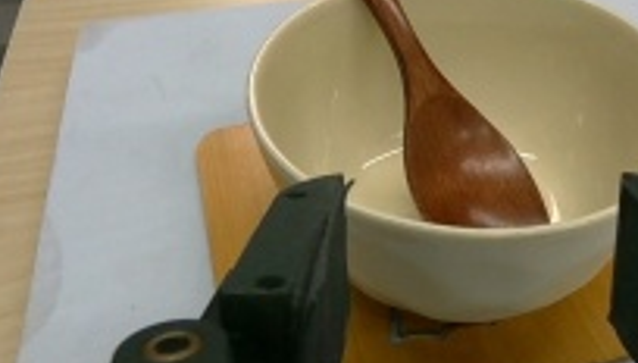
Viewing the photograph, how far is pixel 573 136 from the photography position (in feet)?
0.72

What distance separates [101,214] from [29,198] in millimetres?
55

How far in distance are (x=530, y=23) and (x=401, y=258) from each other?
0.363ft

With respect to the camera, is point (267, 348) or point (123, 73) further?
point (123, 73)

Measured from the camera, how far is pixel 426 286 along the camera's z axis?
162mm

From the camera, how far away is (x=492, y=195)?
19.1 cm

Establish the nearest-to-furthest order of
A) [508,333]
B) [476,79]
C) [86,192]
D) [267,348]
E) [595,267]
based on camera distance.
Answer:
[267,348], [595,267], [508,333], [476,79], [86,192]

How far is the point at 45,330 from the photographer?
0.721ft

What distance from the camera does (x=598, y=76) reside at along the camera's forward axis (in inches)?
8.23

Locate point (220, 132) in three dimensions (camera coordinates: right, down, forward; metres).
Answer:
(-0.037, -0.019, 0.278)

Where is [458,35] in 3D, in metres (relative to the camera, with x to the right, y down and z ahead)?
(0.049, -0.051, 0.232)

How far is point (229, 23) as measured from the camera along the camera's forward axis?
1.140 ft

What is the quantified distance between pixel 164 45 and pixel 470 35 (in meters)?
0.16

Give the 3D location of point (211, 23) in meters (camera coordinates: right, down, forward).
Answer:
(-0.052, -0.078, 0.348)

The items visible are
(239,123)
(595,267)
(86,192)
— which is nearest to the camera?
(595,267)

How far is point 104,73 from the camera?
321 mm

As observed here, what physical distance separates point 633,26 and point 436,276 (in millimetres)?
105

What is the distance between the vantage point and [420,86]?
208mm

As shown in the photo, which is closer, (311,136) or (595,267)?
(595,267)

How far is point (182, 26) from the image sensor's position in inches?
13.70

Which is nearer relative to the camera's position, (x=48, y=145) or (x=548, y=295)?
(x=548, y=295)

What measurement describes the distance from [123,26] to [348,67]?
167mm

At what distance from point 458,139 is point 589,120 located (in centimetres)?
5.1
